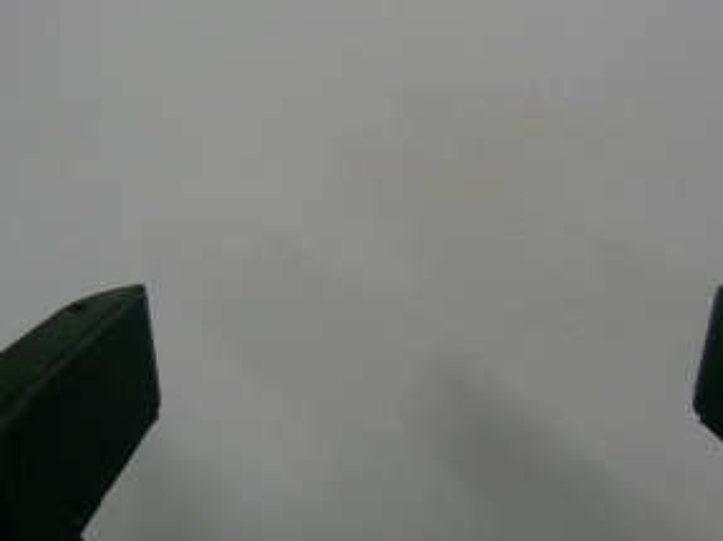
depth of the spot at pixel (298,114) Roughly 201 millimetres from the viewpoint.
depth of the spot at pixel (626,439) Roughly 145 millimetres from the viewpoint.
depth of the spot at pixel (537,464) Roughly 145 millimetres from the viewpoint.
depth of the spot at pixel (301,333) Roughly 167 millimetres from the viewpoint.
depth of the spot at pixel (177,13) Roughly 232 millimetres from the viewpoint.
depth of the spot at pixel (328,94) Roughly 204 millimetres from the viewpoint.
Is it more than 79 millimetres from the camera to the spot at pixel (631,167)? Write 1 for yes and 0 for no. 1
